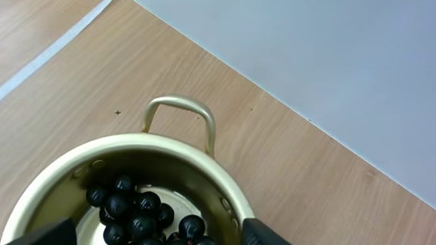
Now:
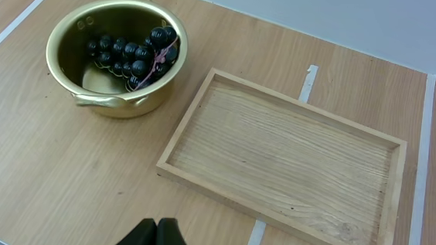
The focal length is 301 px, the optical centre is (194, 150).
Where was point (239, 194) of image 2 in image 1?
out of view
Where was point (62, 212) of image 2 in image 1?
out of view
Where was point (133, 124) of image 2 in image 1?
out of view
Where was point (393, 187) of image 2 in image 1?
out of view
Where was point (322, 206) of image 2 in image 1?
out of view
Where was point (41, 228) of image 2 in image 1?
out of view
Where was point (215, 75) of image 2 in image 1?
out of view
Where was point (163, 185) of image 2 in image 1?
out of view
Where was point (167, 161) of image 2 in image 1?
out of view
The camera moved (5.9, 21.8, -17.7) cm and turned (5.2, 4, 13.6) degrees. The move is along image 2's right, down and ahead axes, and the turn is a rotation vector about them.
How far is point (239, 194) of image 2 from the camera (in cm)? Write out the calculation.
Same point in image 1: out of view, so can't triangulate
Depth by eye ≈ 34.0 cm
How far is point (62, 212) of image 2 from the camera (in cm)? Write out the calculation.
Same point in image 1: out of view, so can't triangulate
Depth by eye ≈ 33.5 cm
